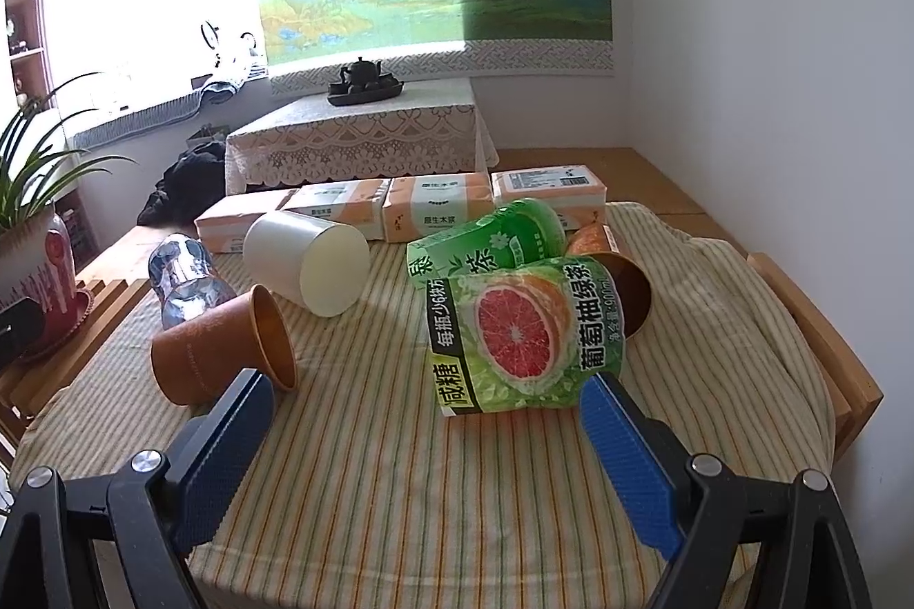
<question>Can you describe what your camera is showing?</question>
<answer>My two blue-padded grippers are in front of a table with a striped cloth, where cups and green-labelled drink items lie on their sides, with a lace-covered table behind.</answer>
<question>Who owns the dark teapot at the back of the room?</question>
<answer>I can't tell who owns the teapot from a photo.</answer>
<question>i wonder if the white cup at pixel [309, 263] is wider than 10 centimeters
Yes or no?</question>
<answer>no</answer>
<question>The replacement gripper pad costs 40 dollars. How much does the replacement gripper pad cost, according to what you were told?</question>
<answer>40 dollars</answer>
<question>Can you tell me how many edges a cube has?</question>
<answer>Twelve edges</answer>
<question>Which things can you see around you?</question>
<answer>I can see cups, bottle-like items with green labels, tissue packs, a potted plant, a striped tablecloth and a dark teapot on a tray.</answer>
